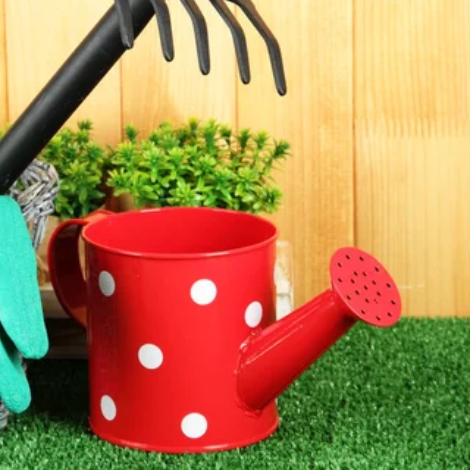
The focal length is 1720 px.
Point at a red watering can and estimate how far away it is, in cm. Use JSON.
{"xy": [199, 322], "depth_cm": 104.5}
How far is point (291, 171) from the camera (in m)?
1.33
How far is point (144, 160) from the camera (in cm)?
122.8
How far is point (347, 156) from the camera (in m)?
1.33
